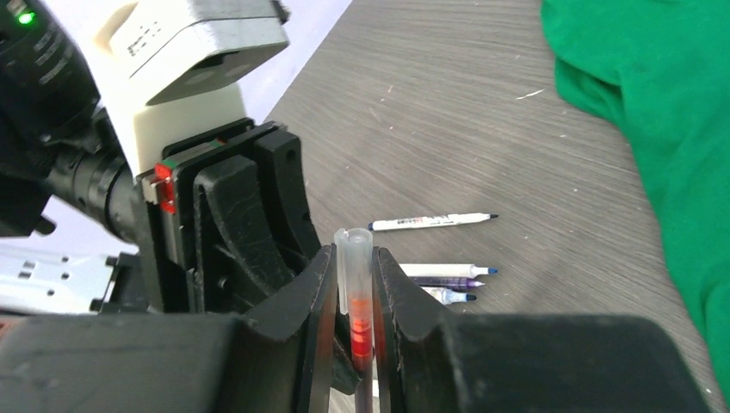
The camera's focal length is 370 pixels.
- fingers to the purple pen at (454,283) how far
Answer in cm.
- About 18.6 centimeters
